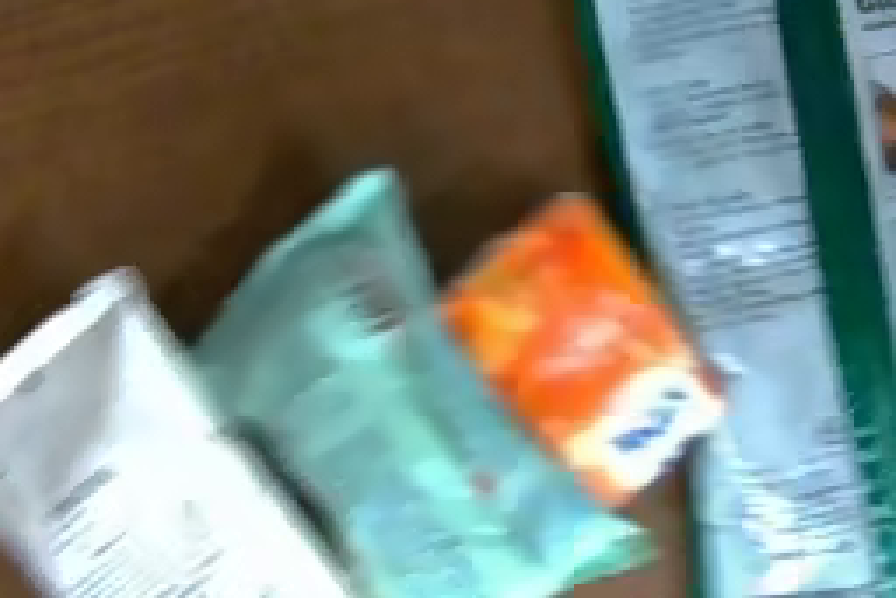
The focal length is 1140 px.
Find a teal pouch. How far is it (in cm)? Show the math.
Pixel: (467, 529)
Opposite edges: (307, 505), (484, 380)
Size in pixels = sqrt((484 - 307)^2 + (505 - 380)^2) = 217 px
True size: about 5.5 cm
Distance = focal length * true size / size in pixels = 1140 * 5.5 / 217 = 28.9 cm
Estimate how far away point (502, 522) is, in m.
0.295
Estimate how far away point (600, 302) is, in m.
0.299
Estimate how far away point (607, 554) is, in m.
0.315
